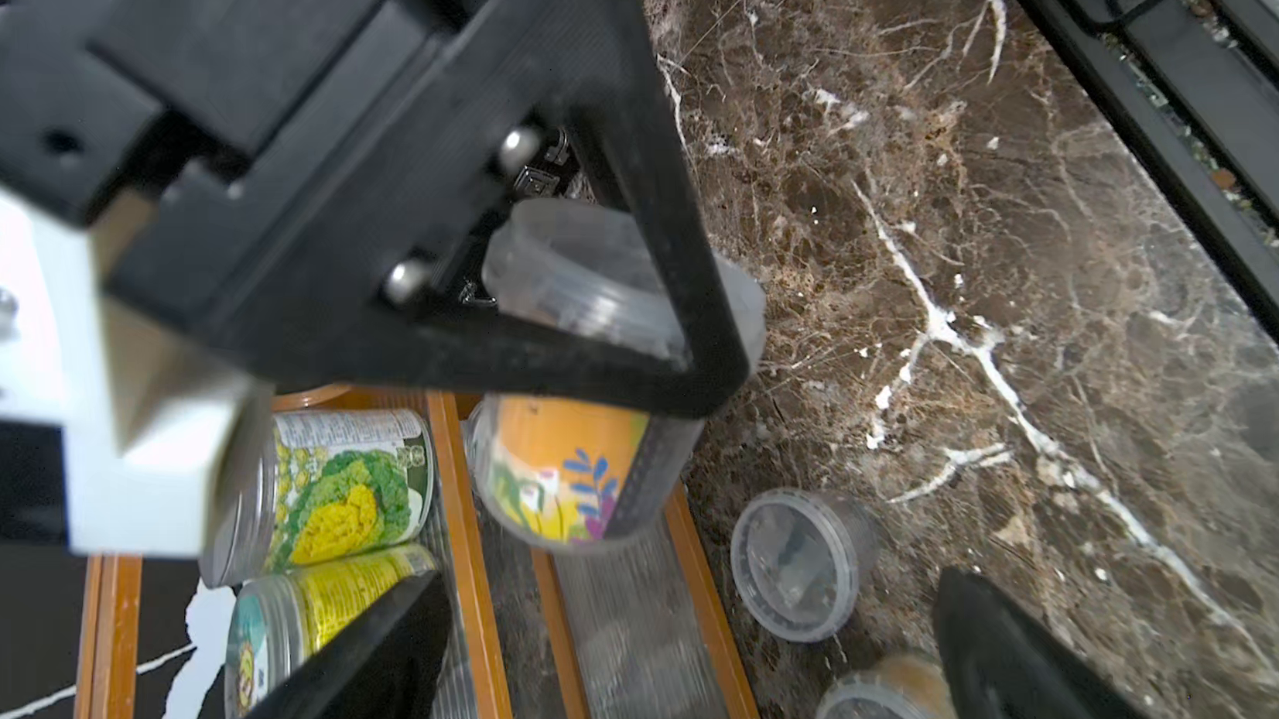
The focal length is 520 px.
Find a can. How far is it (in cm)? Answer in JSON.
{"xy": [330, 498], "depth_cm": 28.5}
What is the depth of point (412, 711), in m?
0.085
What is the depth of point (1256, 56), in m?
0.226
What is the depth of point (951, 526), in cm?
28.2
